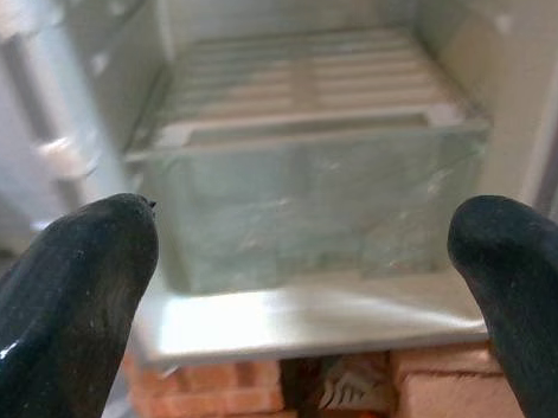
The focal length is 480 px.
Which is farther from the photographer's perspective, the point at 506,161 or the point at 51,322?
the point at 506,161

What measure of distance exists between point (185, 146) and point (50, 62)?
0.540ft

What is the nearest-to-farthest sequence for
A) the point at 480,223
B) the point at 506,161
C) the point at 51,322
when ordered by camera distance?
the point at 51,322
the point at 480,223
the point at 506,161

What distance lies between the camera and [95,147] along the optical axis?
1.385 feet

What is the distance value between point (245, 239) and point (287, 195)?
82 mm

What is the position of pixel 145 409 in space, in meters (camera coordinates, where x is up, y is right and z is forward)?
(-0.274, -0.183, 0.673)

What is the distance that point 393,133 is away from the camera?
1.598 feet

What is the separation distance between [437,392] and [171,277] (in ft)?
1.14

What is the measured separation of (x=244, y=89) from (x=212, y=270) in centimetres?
22.8

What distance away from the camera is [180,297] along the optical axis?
630 mm

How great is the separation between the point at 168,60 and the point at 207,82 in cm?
13.3

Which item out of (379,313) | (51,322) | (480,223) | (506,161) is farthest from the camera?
(379,313)

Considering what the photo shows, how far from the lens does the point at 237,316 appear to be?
608mm

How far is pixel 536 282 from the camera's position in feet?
0.24

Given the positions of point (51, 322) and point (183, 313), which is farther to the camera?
point (183, 313)

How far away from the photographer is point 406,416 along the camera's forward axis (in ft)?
1.85

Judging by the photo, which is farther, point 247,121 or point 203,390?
point 203,390

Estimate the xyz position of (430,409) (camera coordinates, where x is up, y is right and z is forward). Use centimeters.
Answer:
(-22.7, 17.2, 55.7)

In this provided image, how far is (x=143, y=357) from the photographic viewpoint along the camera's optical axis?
0.58m

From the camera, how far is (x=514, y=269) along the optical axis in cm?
8.0

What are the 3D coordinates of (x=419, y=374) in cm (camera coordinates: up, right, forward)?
(-19.8, 16.9, 58.8)

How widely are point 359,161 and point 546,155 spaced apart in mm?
178

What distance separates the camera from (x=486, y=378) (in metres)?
0.58
